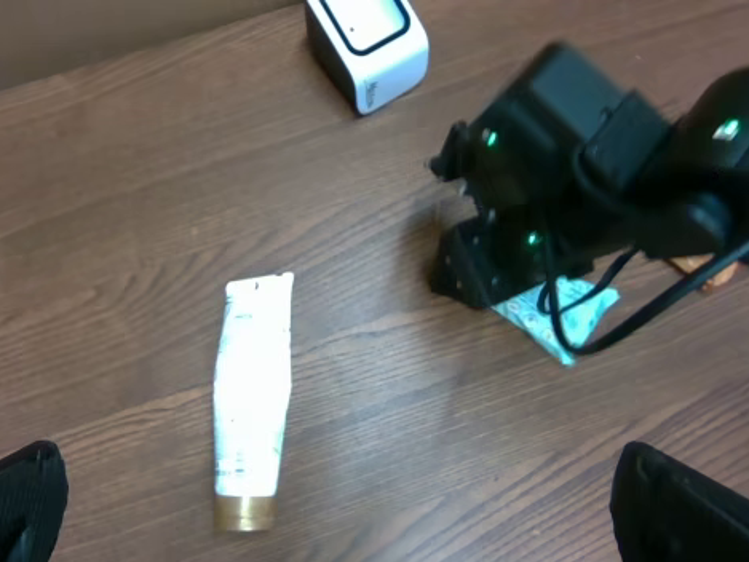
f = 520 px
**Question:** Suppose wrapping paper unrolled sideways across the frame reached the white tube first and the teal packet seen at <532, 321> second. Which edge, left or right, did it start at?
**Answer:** left

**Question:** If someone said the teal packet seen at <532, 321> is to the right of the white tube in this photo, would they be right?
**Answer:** yes

